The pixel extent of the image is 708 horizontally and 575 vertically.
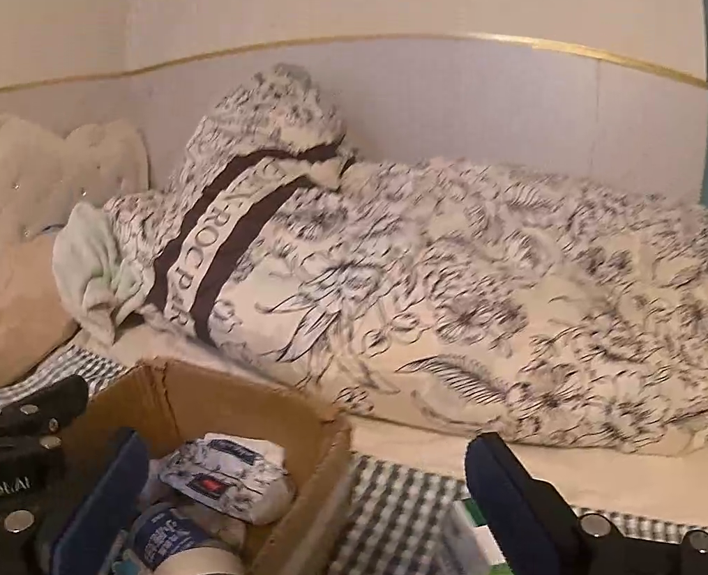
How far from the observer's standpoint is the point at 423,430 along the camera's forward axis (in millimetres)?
521

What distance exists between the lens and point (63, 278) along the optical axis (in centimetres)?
66.9

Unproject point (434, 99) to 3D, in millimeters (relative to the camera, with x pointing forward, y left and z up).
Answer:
(1105, -231, 522)

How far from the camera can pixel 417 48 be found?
3.502 ft

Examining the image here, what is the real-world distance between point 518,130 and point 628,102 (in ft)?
1.08

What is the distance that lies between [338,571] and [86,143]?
1640mm

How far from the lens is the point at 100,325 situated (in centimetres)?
68.5

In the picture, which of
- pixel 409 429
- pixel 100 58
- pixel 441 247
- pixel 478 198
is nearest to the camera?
pixel 409 429

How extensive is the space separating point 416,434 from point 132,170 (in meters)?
1.58

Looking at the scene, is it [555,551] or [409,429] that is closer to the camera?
[555,551]

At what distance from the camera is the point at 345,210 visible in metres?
0.66

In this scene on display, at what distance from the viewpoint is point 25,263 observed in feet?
2.23

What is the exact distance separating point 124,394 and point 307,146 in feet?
1.99

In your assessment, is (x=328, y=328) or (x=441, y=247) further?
(x=441, y=247)

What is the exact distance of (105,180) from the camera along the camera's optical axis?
1.43 metres

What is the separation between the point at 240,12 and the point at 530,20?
0.93 meters

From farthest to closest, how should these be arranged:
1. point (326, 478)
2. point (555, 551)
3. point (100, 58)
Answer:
point (100, 58)
point (326, 478)
point (555, 551)

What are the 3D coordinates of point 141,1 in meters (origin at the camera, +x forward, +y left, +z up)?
(1.356, 0.846, 1.231)

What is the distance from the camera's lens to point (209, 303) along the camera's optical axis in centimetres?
56.6

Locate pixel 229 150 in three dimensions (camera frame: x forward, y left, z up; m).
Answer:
(0.711, 0.213, 0.245)

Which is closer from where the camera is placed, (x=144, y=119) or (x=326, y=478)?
(x=326, y=478)

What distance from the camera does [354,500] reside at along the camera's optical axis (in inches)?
16.59

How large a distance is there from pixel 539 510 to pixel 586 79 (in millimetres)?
1169
